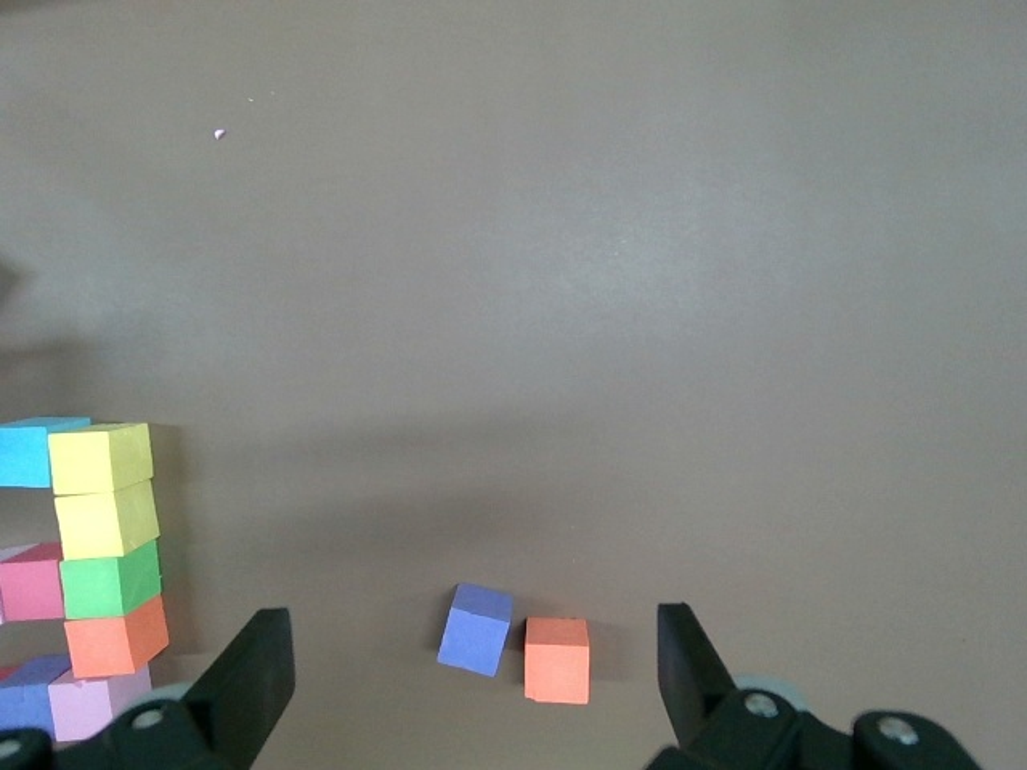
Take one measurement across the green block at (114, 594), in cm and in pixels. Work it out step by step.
True span: about 5.9 cm
Opposite edges: (106, 557), (119, 615)
Span in pixels = sqrt((119 - 106)^2 + (615 - 557)^2) = 59 px
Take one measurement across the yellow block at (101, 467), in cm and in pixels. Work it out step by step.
True span: about 6.4 cm
Opposite edges: (97, 425), (104, 492)
Span in pixels = sqrt((104 - 97)^2 + (492 - 425)^2) = 67 px
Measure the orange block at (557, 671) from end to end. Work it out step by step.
True span: about 7.8 cm
Opposite edges: (557, 618), (557, 701)
Span in pixels = 701 - 618 = 83 px
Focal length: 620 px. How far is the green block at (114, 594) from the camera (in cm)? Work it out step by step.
Distance from the camera = focal length * true span / span in pixels = 620 * 5.9 / 59 = 62.0 cm
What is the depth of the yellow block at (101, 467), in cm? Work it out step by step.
Distance from the camera = focal length * true span / span in pixels = 620 * 6.4 / 67 = 59.2 cm
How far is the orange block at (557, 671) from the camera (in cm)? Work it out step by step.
Distance from the camera = focal length * true span / span in pixels = 620 * 7.8 / 83 = 58.3 cm
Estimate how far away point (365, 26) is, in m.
0.60
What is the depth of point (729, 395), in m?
0.62
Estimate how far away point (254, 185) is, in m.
0.62
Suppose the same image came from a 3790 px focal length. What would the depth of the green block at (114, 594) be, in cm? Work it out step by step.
Distance from the camera = focal length * true span / span in pixels = 3790 * 5.9 / 59 = 379.0 cm
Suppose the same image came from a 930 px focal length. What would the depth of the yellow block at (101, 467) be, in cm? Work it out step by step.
Distance from the camera = focal length * true span / span in pixels = 930 * 6.4 / 67 = 88.8 cm
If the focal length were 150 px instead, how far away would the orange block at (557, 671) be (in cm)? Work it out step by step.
Distance from the camera = focal length * true span / span in pixels = 150 * 7.8 / 83 = 14.1 cm
